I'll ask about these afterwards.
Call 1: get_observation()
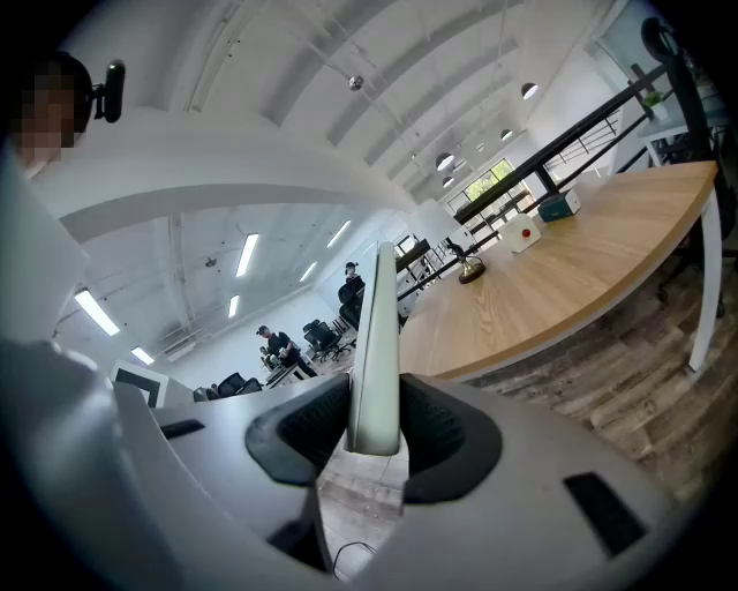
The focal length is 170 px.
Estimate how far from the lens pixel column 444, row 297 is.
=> 0.76 m
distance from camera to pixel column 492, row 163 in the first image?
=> 4.35 m
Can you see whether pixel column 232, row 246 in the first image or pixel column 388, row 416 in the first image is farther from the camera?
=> pixel column 232, row 246 in the first image
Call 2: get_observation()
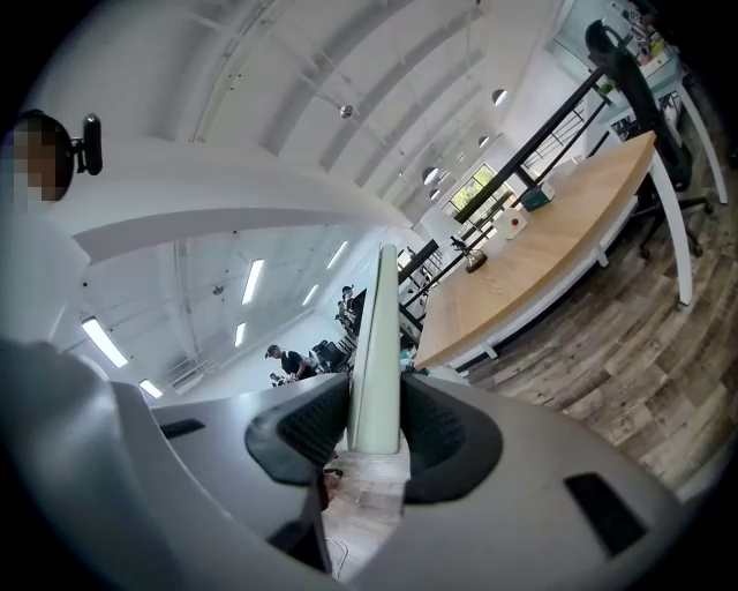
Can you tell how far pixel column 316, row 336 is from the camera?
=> 5.69 m
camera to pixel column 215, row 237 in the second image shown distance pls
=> 2.43 m
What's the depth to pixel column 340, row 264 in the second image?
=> 6.25 m
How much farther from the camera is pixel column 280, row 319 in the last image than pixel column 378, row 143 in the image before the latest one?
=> 2.32 m
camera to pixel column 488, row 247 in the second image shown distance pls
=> 0.90 m
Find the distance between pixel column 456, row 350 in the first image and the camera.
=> 0.40 m
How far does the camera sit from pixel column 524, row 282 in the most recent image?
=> 0.40 m
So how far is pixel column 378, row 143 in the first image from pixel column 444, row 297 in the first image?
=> 4.80 m
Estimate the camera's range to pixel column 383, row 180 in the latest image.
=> 5.02 m
